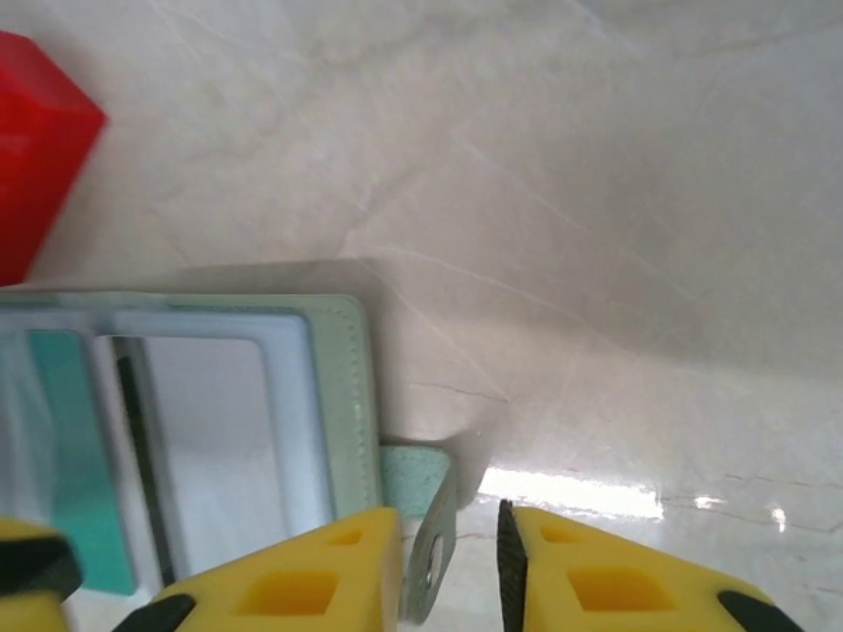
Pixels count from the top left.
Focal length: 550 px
Input: Sideways move to line up with the red block, please.
Output: Left 9.6 centimetres
Input: In the direction the gripper is pointing, how far off is the red block?
Output: 7.2 centimetres
Input: State the up/down offset of the red block from the gripper's pointing line in the tool frame.
Output: Up 5.9 centimetres
